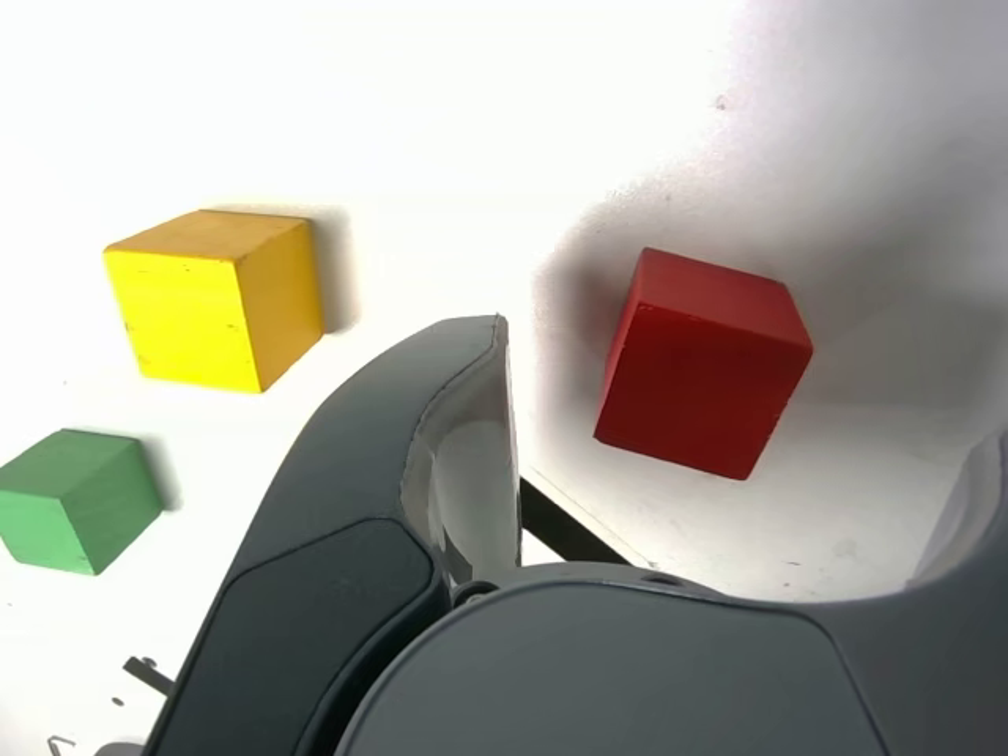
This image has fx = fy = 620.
Determine the physical width of the yellow cube @ [218, 298].
Answer:
2.2 inches.
Which lies at a shorter distance from the camera: the red cube @ [700, 364] or the yellow cube @ [218, 298]?
Answer:
The red cube.
